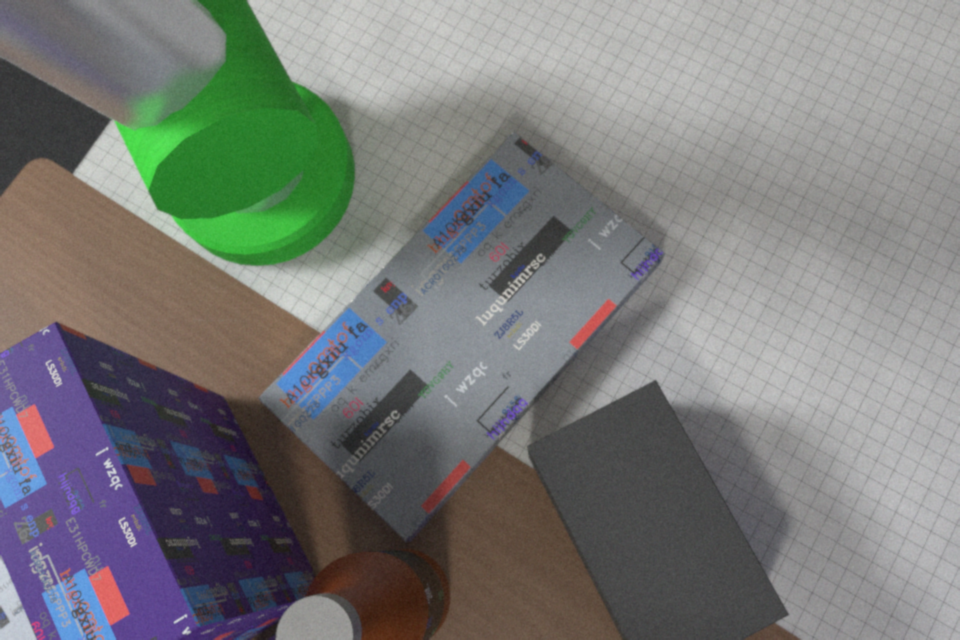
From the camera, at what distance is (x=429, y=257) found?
1.942 ft

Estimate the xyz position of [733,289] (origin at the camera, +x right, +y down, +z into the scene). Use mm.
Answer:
(172, -21, 598)

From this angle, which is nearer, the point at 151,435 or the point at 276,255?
the point at 151,435

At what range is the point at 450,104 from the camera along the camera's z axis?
0.645 metres

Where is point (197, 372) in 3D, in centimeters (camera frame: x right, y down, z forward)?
(-19.5, 3.6, 60.8)

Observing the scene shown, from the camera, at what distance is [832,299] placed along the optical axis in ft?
1.941

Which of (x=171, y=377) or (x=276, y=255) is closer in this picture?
(x=171, y=377)

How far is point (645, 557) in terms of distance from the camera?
48.7cm

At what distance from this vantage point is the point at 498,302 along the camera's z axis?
58.1 cm

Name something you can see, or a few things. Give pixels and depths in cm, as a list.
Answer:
- box [653, 525]: 49.1 cm

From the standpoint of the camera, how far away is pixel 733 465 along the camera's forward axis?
1.870 ft

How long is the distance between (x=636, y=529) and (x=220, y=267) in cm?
34.1

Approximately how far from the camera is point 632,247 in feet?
1.917

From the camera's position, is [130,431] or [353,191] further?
[353,191]

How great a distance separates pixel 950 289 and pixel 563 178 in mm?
269

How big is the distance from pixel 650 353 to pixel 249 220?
0.285 metres

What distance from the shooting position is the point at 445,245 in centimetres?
59.3

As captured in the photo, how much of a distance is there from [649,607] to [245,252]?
34.1cm
